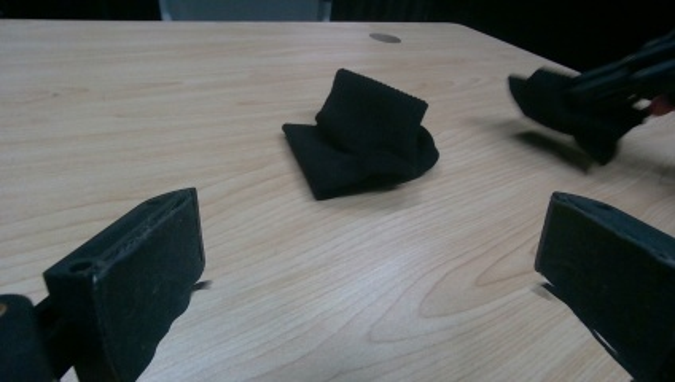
Query: How wide is the crumpled black sock at (362, 144), so I know how far to open the claw, in centimeters? Use a full sentence.
Result: For the crumpled black sock at (362, 144), the width is 9.7 cm.
Query: Tell me the distance from the viewpoint to the round grey grommet at (386, 38). Report lengths in centimeters. Use a full sentence.
Result: Relative to the camera, the round grey grommet at (386, 38) sits at a depth of 52.9 cm.
